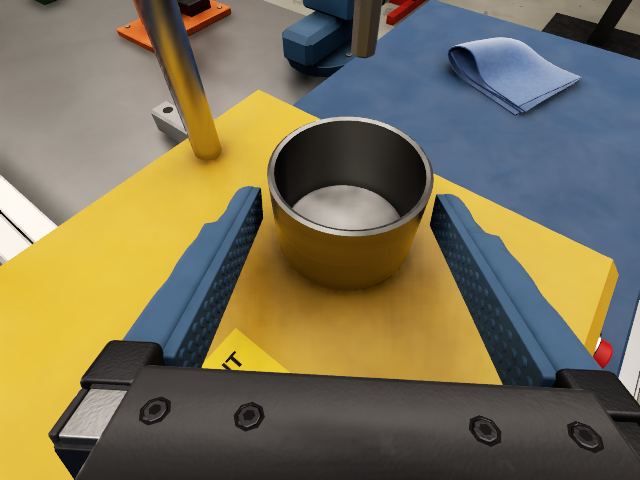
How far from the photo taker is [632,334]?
0.245 meters

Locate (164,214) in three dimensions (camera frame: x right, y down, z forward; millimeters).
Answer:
(-90, -15, 201)

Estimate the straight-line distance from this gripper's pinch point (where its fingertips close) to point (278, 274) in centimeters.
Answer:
5.0

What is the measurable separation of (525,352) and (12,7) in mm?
1220

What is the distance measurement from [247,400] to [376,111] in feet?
1.114

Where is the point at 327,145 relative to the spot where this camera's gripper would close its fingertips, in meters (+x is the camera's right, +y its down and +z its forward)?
(-0.009, -0.033, 0.015)

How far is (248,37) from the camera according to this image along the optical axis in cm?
74.4

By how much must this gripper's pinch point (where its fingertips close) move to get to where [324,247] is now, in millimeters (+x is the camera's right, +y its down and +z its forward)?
(-11, 19, -26)

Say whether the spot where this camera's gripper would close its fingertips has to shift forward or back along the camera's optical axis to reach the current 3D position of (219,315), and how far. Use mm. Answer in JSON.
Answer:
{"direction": "back", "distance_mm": 58}

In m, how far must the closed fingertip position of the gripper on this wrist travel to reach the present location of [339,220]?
0.029

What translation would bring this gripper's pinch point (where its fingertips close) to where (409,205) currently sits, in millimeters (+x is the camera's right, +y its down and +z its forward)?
(33, -2, 11)

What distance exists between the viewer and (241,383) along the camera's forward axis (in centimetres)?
6.0

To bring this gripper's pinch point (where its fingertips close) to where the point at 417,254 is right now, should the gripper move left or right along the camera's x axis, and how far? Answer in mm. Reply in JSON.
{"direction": "right", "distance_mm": 39}

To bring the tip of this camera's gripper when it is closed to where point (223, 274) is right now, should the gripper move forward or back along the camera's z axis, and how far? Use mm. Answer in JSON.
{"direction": "back", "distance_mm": 57}

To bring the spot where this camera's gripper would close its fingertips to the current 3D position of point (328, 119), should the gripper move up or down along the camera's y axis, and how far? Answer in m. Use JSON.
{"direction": "up", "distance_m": 0.043}

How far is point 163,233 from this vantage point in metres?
0.194

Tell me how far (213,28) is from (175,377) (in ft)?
2.899

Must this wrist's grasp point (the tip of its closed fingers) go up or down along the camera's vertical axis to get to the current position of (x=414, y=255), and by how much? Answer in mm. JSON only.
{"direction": "down", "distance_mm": 24}

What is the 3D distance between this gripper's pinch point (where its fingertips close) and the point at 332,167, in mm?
38

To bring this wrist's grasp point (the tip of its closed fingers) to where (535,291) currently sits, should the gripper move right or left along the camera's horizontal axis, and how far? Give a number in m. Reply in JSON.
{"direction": "right", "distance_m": 0.049}
